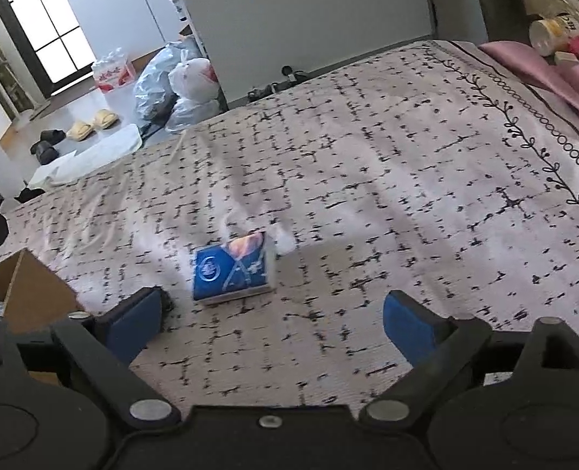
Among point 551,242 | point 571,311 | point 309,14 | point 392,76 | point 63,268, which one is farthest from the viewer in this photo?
point 309,14

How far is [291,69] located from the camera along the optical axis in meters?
1.49

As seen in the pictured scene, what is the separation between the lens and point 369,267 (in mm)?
332

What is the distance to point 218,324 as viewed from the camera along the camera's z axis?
33.6 cm

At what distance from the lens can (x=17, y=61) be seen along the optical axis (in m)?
2.52

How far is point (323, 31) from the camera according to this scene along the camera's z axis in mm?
1430

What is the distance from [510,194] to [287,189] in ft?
0.77

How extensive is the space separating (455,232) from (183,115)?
4.729 ft

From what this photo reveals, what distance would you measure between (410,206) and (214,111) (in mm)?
1338

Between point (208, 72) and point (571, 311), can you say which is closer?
point (571, 311)

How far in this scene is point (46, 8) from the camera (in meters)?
2.37

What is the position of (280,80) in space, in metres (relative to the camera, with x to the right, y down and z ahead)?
(-0.035, -0.612, 1.531)

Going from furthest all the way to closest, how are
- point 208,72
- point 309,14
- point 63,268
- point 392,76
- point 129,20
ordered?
1. point 129,20
2. point 208,72
3. point 309,14
4. point 392,76
5. point 63,268

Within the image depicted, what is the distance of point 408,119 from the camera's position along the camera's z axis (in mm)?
443

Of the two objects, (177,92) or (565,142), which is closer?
(565,142)

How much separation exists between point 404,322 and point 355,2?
1.57 m

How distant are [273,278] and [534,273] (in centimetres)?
21.5

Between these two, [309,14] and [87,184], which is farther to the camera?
[309,14]

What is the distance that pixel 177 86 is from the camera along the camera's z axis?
148.2cm

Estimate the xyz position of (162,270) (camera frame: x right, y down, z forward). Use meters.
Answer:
(-0.132, 0.039, 0.408)

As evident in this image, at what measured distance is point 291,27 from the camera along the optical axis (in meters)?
1.40

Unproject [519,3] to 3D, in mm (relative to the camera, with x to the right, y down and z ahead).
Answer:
(390, -370, 509)

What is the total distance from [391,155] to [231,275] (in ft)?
0.69
